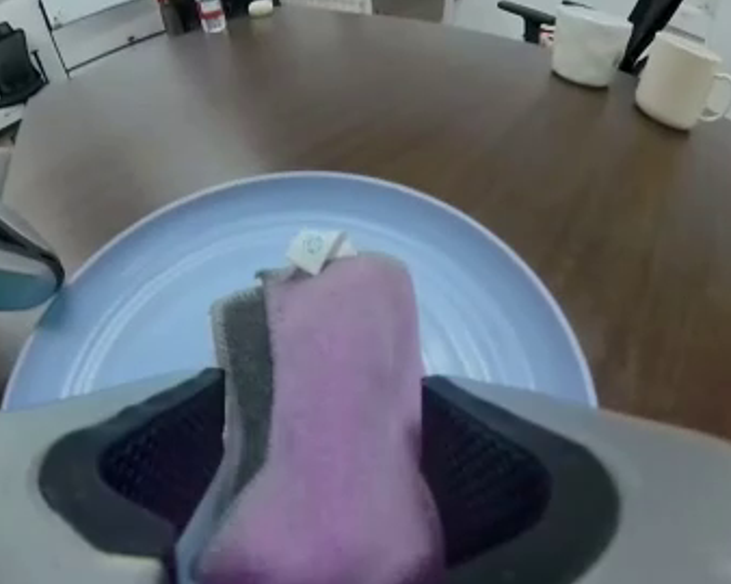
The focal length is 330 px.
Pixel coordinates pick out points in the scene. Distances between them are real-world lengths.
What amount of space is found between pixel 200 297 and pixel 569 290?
8.31 inches

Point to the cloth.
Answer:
(319, 383)

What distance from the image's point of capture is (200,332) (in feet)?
0.53

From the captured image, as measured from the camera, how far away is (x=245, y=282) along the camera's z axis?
0.18 m

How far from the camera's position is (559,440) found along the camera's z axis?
0.06 m

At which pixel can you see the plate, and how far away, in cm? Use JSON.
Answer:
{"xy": [504, 295], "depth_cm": 15.6}

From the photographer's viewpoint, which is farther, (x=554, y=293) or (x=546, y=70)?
(x=546, y=70)

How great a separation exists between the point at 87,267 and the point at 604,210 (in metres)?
0.35

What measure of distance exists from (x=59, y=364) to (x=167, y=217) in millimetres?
107

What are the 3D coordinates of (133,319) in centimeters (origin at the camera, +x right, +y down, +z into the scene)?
(-12.9, 2.1, 16.0)

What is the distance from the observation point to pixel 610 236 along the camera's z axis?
205mm

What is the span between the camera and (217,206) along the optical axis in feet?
0.60

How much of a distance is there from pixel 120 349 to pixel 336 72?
1.345 feet

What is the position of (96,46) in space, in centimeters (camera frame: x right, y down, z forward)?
(-277.1, -244.0, 205.3)

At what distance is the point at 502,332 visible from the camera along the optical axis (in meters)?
0.15

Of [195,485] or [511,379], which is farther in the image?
[511,379]

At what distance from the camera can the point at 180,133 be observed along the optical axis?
29.4cm

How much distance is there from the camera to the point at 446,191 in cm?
23.0

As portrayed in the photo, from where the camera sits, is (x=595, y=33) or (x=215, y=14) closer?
(x=595, y=33)
